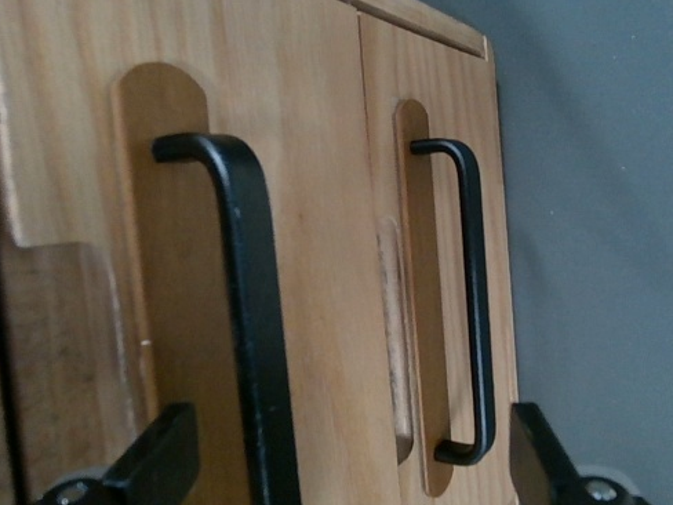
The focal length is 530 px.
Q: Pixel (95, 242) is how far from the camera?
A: 14.5 cm
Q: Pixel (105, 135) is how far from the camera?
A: 14.7 cm
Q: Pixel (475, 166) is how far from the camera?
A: 26.5 cm
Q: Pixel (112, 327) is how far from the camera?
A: 14.9 cm
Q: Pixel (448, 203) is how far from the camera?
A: 29.6 cm
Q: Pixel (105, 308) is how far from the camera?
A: 14.7 cm
